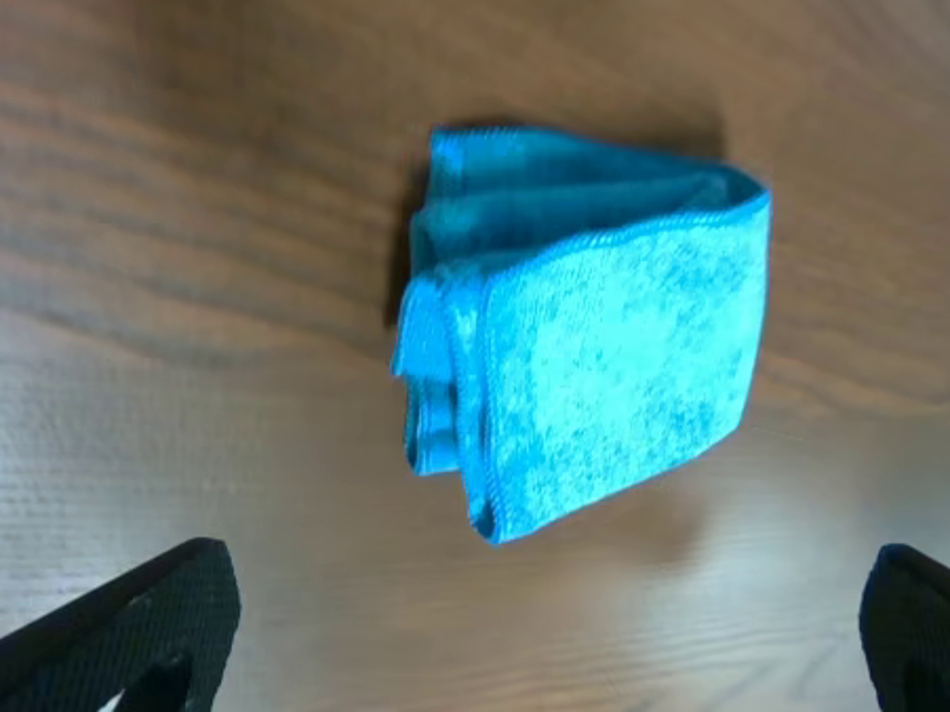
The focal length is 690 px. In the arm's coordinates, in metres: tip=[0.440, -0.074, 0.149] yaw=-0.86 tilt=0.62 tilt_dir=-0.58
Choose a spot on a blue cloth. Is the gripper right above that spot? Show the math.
Blue cloth: at (586, 300)
Going straight down, the gripper lands at: (261, 318)
Error right in the image ~ 0.092 m
Error up in the image ~ 0.005 m
Image right, in the arm's axes = (cos(yaw), sin(yaw)) = (cos(-0.86), sin(-0.86)) = (0.652, -0.758)
Image up, in the arm's axes = (-sin(yaw), cos(yaw)) = (0.758, 0.652)
Move = error right * image right + error up * image up = 0.092 * (0.652, -0.758) + 0.005 * (0.758, 0.652) = (0.064, -0.066) m
Goal = tip + move = (0.440, -0.074) + (0.064, -0.066) = (0.504, -0.140) m
Distance to move = sqrt(0.064**2 + (-0.066)**2) = 0.092 m
Lined up (within 0.02 m)? 0.092 >= 0.02, so no
